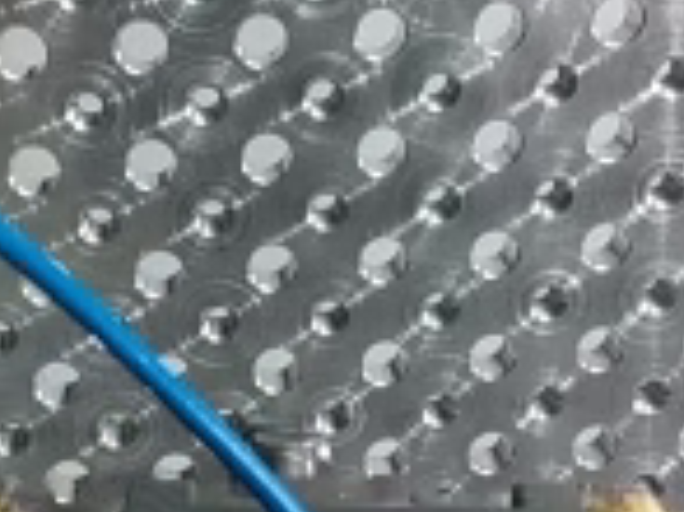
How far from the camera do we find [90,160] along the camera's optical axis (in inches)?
9.34

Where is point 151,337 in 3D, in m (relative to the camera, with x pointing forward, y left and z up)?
(0.249, 0.034, -0.015)

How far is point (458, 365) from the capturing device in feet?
0.84

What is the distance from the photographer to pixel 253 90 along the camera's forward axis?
237 mm

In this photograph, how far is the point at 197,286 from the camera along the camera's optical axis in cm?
24.6

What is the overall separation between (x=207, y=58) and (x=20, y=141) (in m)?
0.03

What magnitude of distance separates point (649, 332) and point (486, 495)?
0.04 meters

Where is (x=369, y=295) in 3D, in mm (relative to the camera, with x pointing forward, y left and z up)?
(251, -5, -7)

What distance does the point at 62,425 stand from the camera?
252 mm

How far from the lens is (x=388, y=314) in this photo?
0.25 metres

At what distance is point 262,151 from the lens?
24.1cm

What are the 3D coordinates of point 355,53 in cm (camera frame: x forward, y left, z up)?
(23.7, -0.2, 3.4)

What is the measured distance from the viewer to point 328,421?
0.26 meters

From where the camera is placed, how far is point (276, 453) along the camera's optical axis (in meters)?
0.26

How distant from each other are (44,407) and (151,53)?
6.7 cm

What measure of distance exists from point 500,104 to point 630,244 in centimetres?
3.6

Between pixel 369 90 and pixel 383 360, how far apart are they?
0.05 meters
